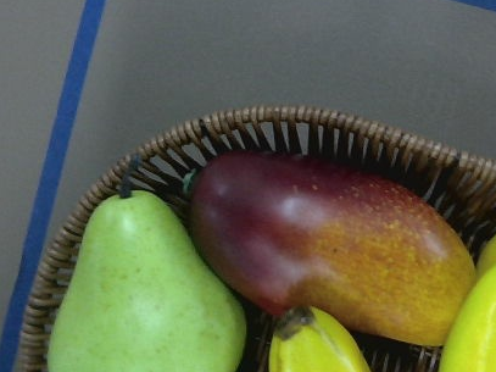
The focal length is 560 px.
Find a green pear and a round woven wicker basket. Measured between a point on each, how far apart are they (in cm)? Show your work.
Green pear: pixel (149, 331), depth: about 20.2 cm
Round woven wicker basket: pixel (483, 194), depth: about 23.2 cm
Difference across the image: about 13.7 cm
Depth difference = 23.2 - 20.2 = 3.0 cm
Total distance = sqrt(difference across the image^2 + depth difference^2) = sqrt(13.7^2 + 3.0^2) = 14.0 cm
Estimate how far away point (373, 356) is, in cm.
26.0
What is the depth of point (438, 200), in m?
0.245
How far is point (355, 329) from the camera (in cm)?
21.6
